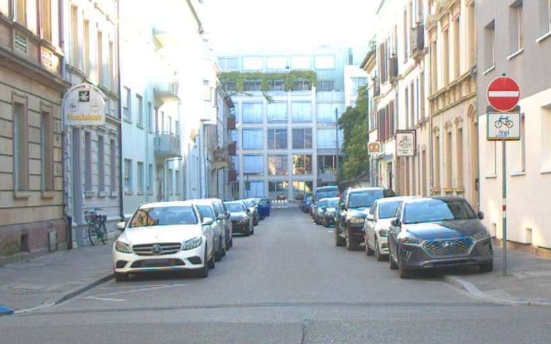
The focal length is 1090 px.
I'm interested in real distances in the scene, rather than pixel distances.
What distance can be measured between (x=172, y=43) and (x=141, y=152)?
961 centimetres

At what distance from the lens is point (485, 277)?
763 inches

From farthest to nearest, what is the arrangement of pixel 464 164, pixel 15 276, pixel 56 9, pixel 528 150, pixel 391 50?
pixel 391 50
pixel 464 164
pixel 56 9
pixel 528 150
pixel 15 276

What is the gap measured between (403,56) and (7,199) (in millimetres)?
30108

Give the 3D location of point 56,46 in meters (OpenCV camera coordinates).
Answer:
(-5.93, -3.24, 29.88)

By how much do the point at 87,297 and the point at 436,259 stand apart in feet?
20.8

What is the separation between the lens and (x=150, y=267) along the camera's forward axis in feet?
68.4

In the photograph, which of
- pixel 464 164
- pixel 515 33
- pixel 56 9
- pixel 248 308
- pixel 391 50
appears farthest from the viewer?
pixel 391 50

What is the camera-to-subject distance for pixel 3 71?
80.4 feet

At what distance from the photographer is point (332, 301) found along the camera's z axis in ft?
51.4

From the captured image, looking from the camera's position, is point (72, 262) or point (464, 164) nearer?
point (72, 262)

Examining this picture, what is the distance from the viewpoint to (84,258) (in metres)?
27.9

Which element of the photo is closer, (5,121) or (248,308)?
(248,308)

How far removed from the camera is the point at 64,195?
102 ft

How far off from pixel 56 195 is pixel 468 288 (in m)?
14.7

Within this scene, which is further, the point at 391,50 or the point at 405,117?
the point at 391,50

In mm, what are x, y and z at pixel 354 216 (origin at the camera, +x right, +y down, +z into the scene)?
(2289, 1248, 31469)

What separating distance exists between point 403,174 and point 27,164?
27774 mm

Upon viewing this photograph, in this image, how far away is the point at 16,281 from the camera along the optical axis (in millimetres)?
20266

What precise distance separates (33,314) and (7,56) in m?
9.61

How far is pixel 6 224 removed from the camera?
80.1ft

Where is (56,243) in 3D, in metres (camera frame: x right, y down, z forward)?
(-5.77, 1.80, 28.95)

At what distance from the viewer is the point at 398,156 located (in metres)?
54.0
